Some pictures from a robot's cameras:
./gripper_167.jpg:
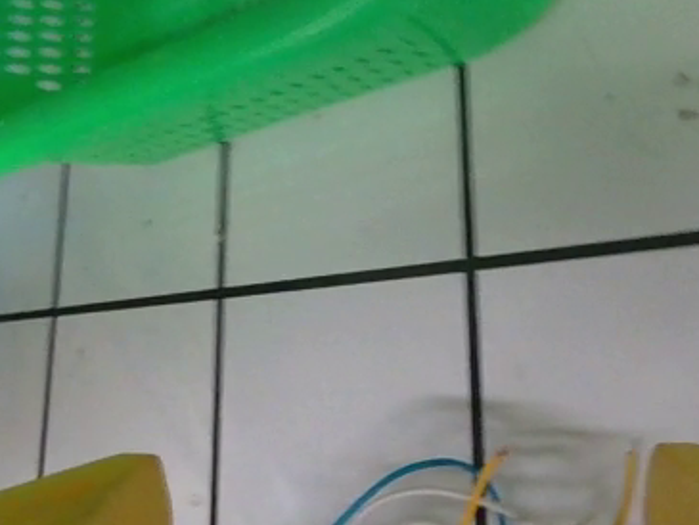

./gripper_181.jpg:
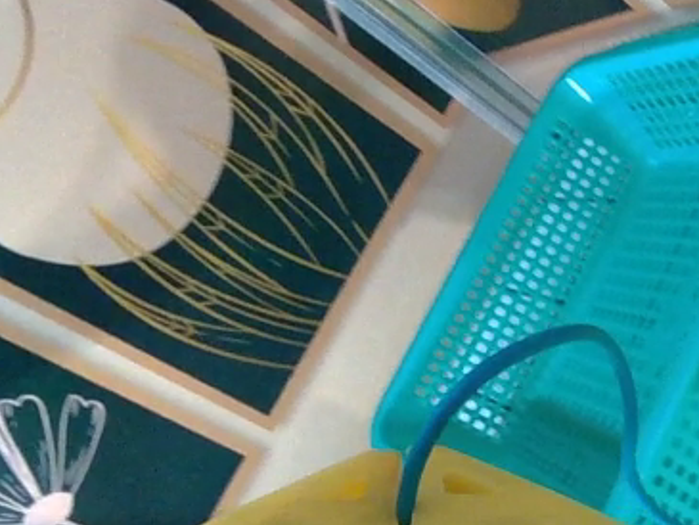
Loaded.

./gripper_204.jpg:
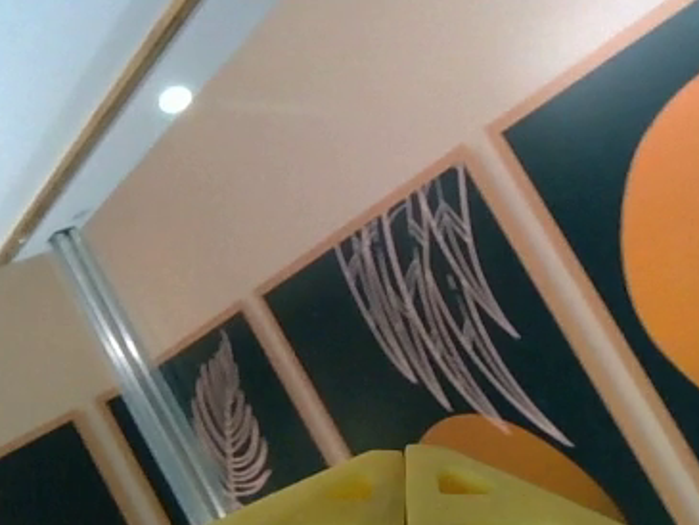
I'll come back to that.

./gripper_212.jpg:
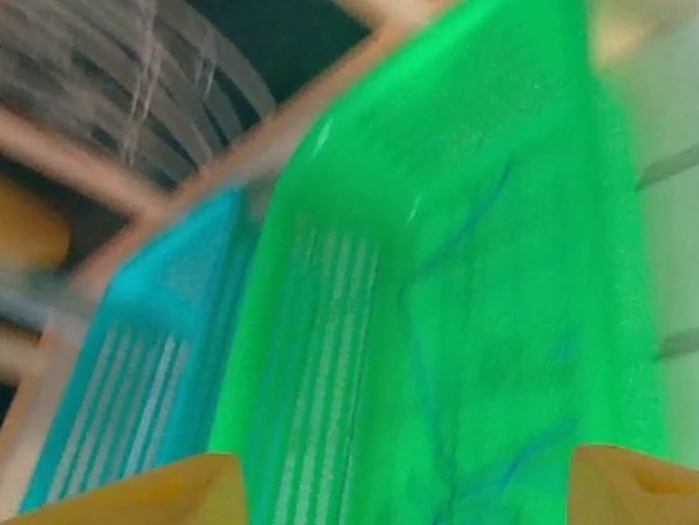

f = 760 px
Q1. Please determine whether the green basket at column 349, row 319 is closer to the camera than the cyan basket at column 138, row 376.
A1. yes

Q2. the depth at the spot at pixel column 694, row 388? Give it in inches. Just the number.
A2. 12.7

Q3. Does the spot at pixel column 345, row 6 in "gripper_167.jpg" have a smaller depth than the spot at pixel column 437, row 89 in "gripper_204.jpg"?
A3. yes

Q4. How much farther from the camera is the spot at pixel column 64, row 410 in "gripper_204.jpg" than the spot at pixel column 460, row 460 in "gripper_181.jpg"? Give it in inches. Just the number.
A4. 33.5

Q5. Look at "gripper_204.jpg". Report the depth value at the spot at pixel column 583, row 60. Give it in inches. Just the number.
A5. 19.5

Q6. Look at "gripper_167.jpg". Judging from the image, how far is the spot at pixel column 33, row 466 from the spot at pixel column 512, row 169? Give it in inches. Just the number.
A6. 9.3

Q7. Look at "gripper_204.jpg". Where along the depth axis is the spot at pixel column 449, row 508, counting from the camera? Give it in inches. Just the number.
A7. 3.0

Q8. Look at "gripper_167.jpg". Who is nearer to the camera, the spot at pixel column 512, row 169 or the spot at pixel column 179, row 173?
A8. spot at pixel column 512, row 169

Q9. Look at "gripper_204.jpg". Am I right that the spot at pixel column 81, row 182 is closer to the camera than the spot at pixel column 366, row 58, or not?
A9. no

